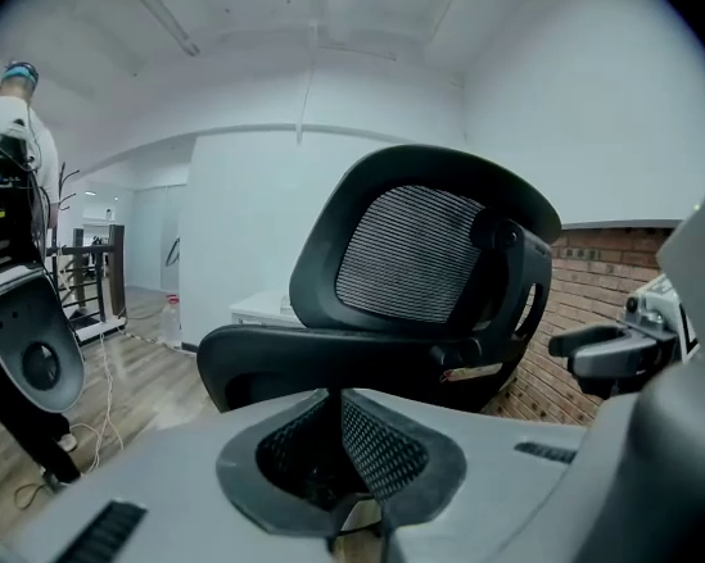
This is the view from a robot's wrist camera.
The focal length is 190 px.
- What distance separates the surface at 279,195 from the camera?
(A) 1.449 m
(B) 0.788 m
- A
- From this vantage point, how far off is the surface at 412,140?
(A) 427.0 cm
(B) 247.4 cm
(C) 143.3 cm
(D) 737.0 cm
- C
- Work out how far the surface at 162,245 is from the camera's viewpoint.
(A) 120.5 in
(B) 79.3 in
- A
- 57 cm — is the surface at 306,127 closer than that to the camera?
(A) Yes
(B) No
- B
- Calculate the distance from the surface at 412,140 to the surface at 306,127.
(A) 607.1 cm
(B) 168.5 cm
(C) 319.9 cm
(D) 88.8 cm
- D
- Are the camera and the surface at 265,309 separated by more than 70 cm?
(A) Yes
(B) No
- A
